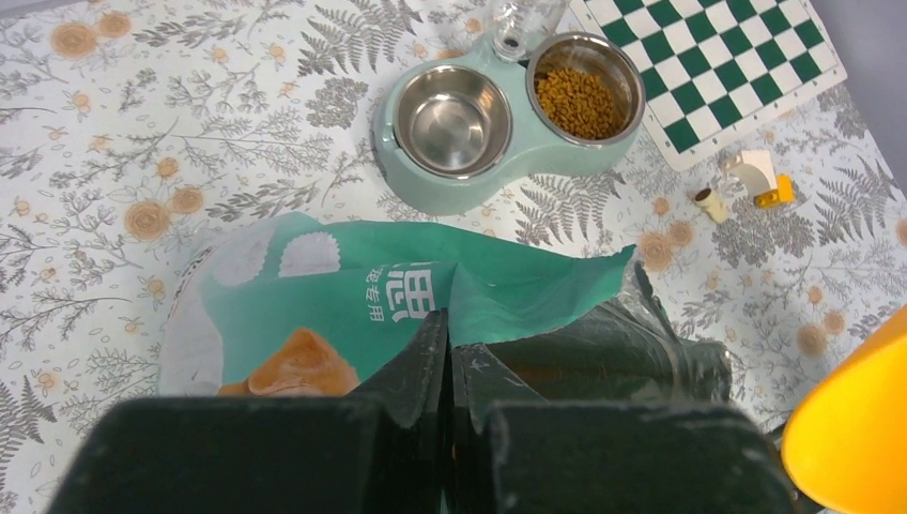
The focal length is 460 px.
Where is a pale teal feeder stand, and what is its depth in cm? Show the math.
Pixel: (467, 136)
Endpoints: (376, 150), (638, 75)
Span in the image = √((638 − 376)² + (150 − 75)²) = 273 px
Real span ≈ 29.8 cm
Distance from the camera = focal length × real span / span in the image = 460 × 29.8 / 273 = 50.2 cm
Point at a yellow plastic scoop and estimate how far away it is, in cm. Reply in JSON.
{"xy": [845, 433], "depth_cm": 11.8}
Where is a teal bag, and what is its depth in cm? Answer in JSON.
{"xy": [307, 295], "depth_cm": 17.6}
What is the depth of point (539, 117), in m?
0.468
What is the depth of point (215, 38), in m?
0.485
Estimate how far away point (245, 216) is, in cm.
45.8
